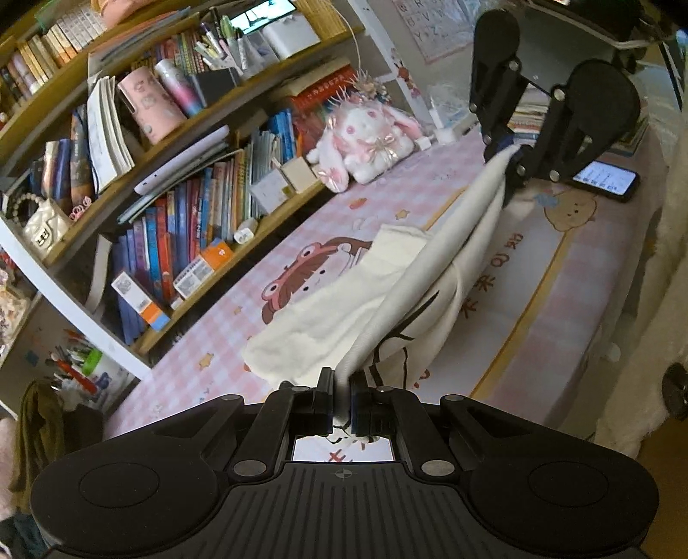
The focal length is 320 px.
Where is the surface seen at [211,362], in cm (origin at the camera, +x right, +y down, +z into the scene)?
(-21.5, 10.5, 47.8)

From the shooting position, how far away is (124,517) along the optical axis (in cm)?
3.7

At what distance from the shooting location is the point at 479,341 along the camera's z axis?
273 mm

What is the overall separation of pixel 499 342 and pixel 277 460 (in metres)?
0.249

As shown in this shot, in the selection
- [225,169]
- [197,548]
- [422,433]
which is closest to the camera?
[197,548]

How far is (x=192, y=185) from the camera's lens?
23.72 inches

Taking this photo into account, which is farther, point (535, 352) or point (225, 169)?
point (225, 169)

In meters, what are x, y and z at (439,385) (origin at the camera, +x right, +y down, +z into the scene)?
(0.082, 0.077, 0.264)

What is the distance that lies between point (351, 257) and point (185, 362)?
348mm

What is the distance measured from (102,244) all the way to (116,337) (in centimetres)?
19.4

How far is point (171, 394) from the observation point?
1.549ft

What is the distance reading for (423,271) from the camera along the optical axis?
0.145 meters

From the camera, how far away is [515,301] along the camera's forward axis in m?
0.279

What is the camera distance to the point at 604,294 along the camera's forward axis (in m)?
0.227

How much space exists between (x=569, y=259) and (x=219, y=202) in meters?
0.660

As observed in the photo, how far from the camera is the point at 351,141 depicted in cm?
60.3

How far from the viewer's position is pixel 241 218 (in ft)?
2.246

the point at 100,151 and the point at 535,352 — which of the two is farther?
the point at 100,151

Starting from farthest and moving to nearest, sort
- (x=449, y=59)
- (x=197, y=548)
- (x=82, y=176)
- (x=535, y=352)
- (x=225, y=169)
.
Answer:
1. (x=449, y=59)
2. (x=225, y=169)
3. (x=82, y=176)
4. (x=535, y=352)
5. (x=197, y=548)

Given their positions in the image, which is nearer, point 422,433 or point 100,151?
point 422,433

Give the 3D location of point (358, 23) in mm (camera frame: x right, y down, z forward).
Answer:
(33, -681, 585)

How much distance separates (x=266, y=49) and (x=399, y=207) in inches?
17.38

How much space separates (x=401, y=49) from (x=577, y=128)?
46.95 inches
